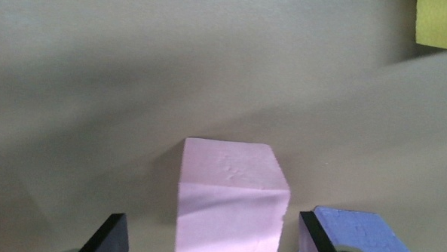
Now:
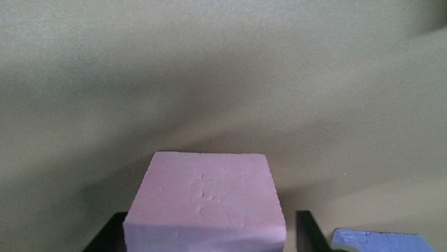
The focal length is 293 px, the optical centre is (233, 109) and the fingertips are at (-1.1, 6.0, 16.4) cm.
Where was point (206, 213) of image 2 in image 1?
[235, 180]
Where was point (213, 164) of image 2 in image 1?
[232, 149]
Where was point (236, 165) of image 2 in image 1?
[249, 151]
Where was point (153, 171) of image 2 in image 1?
[189, 151]
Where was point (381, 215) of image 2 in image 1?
[350, 197]
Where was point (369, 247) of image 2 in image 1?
[341, 219]
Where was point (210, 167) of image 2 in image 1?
[231, 151]
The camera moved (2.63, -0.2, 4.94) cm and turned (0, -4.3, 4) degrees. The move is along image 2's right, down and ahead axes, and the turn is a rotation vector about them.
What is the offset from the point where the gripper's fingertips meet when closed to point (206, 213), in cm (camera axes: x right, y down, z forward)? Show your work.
Match in image 1: (235, 180)
Lens distortion: small
Corrected for the turn = (235, 180) rotated by (0, 4.3, -4) degrees = (262, 179)
Disparity in x = 262 - 206 = 56 px
Pixels from centre = 262 - 233 = 29 px
Depth = (focal length * move right - pixels from centre * move ahead) / disparity = (293 * 2.63 - 29 * 4.94) / 56 = (770.59 - 143.26) / 56 = 627.33 / 56 = 11.2 cm
Right of the camera = (x - centre x) * depth / focal length = (206 - 233) * 11.2 / 293 = -1.0 cm
Down from the camera = (y - centre y) * depth / focal length = (213 - 109) * 11.2 / 293 = 4.0 cm
From the fingertips = (right, down, depth) - fingertips = (-1.0, 4.0, 11.2) - (-1.1, 6.0, 16.4) = (0.1, -2.0, -5.2) cm
Would the fingertips close on that exact spot? no
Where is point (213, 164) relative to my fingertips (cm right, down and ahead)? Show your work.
Match in image 1: (232, 149)
Lens distortion: small
Corrected for the turn = (232, 149) rotated by (0, 4.3, -4) degrees = (257, 148)
Disparity in x = 257 - 213 = 44 px
Pixels from centre = 257 - 233 = 24 px
Depth = (focal length * move right - pixels from centre * move ahead) / disparity = (293 * 2.63 - 24 * 4.94) / 44 = (770.59 - 118.56) / 44 = 652.03 / 44 = 14.8 cm
Right of the camera = (x - centre x) * depth / focal length = (213 - 233) * 14.8 / 293 = -1.0 cm
Down from the camera = (y - centre y) * depth / focal length = (164 - 109) * 14.8 / 293 = 2.8 cm
From the fingertips = (right, down, depth) - fingertips = (-1.0, 2.8, 14.8) - (-1.1, 6.0, 16.4) = (0.1, -3.2, -1.6) cm
Would the fingertips close on that exact spot? no
